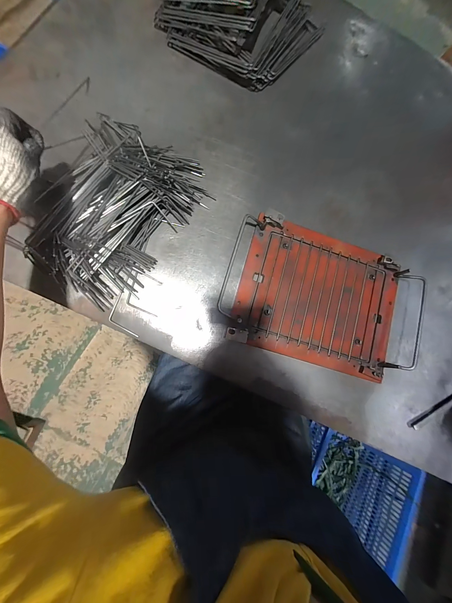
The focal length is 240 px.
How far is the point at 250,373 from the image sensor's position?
16.90 inches

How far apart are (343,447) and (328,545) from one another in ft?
3.54

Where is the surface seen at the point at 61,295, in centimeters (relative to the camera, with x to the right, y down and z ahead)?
(-27.0, -0.9, 39.6)

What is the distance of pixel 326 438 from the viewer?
82.7cm

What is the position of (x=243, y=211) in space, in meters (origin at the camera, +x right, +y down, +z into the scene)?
(0.034, -0.174, 0.465)

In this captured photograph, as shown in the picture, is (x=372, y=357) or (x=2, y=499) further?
(x=372, y=357)

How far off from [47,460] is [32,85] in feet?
3.90

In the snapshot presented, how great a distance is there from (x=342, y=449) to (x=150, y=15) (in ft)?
5.22

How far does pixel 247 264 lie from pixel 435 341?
0.42 m

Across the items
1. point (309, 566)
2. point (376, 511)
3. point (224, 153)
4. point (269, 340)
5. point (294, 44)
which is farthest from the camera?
point (376, 511)

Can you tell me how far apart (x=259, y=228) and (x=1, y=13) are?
174.2 cm

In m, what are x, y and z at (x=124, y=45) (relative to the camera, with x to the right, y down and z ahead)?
(-0.205, -0.517, 0.489)

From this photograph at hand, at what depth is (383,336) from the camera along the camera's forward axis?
0.46 meters

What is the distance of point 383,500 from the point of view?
966 mm

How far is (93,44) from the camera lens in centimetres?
47.4

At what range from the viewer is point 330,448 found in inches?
44.61

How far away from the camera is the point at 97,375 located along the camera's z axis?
1031mm

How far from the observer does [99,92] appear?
0.46 m

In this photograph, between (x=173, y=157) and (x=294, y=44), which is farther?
(x=294, y=44)

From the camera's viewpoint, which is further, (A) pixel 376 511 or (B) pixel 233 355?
(A) pixel 376 511

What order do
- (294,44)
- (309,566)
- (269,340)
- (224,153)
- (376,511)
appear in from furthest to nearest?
(376,511) > (294,44) > (224,153) > (269,340) > (309,566)

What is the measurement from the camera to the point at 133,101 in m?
0.47

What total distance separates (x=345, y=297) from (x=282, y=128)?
1.271ft
